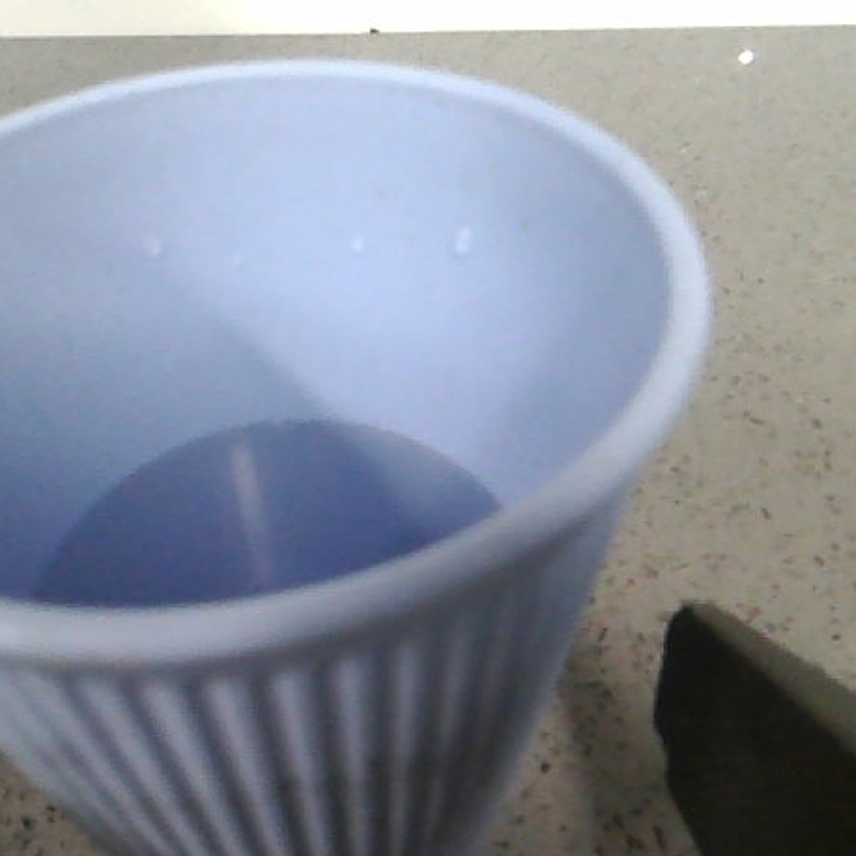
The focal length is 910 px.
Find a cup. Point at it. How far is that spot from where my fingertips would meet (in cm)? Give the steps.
Where the fingertips would meet: at (332, 677), depth ≈ 11.7 cm
Cup: at (142, 266), depth ≈ 11.3 cm
Forward = object depth − fingertip depth = 11.3 − 11.7 = -0.4 cm
Right of the fingertips ≈ -2.3 cm
Down from the fingertips ≈ -5.2 cm
Total distance = √(forward² + right² + down²) = √((-0.4)² + (-2.3)² + (-5.2)²) = 5.7 cm
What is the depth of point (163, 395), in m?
0.123
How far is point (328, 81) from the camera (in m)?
0.107
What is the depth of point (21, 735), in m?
0.069
